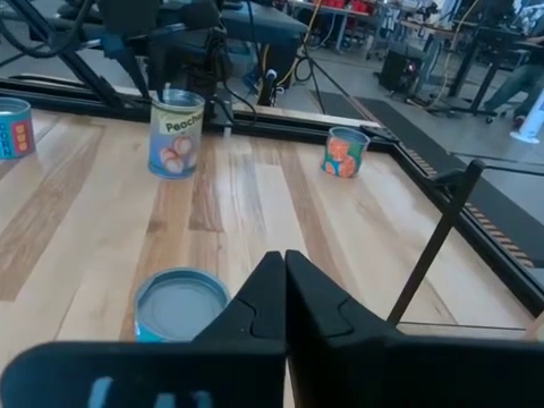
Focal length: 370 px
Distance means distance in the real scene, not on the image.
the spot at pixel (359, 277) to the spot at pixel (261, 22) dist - 85.6 centimeters
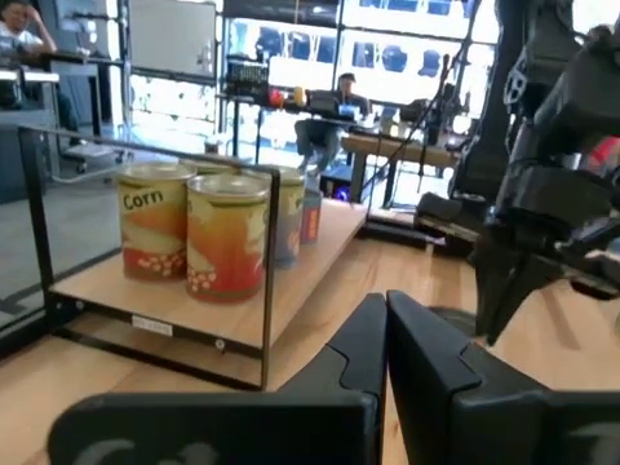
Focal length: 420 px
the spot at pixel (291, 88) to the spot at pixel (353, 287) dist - 336.3 centimeters
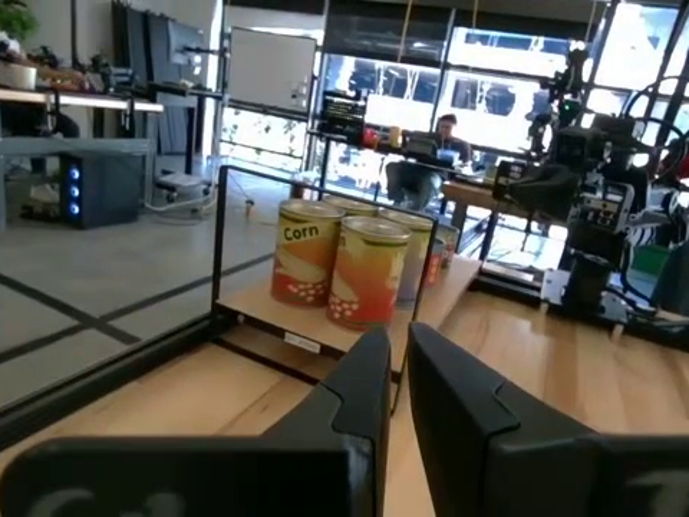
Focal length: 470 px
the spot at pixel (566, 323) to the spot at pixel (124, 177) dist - 307.3 centimeters
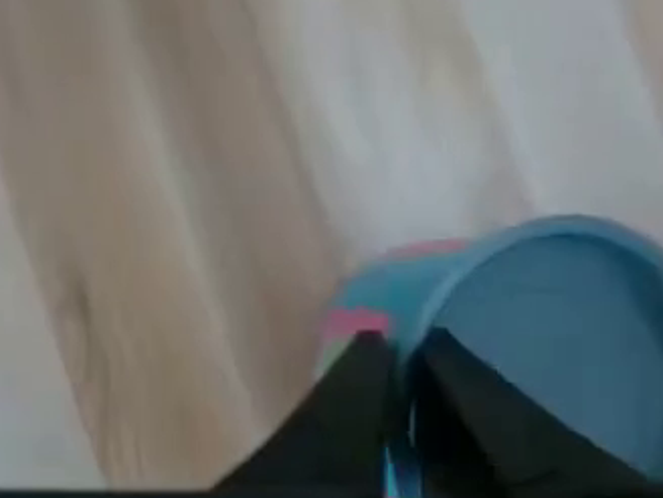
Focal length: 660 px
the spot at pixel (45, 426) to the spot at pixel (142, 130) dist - 7.6 centimeters
